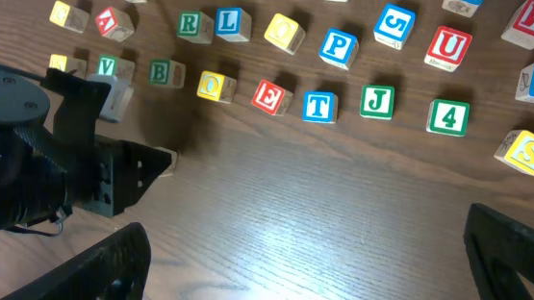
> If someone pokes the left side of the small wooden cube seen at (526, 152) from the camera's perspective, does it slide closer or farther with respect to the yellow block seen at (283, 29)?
farther
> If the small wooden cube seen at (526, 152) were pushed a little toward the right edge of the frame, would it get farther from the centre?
yes
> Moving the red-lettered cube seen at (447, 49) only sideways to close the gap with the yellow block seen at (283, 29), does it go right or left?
left
